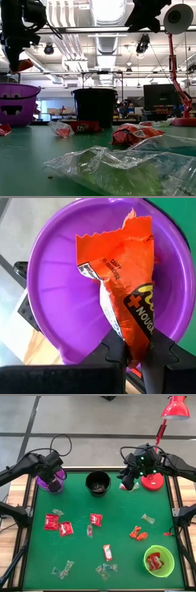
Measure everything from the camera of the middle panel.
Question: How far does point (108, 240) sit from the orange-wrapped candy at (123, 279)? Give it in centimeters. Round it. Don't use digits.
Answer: Two centimetres.

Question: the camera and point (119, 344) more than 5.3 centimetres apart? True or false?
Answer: True.

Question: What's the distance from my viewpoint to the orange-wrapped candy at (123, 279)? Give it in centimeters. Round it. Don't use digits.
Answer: Seven centimetres.

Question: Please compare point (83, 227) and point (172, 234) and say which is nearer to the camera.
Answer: Point (172, 234).

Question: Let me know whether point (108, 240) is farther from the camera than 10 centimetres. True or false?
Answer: False.

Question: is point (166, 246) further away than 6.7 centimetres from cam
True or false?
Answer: True.

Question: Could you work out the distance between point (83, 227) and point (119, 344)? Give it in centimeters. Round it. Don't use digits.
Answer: Fifteen centimetres.

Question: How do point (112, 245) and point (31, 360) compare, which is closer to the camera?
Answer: Point (112, 245).

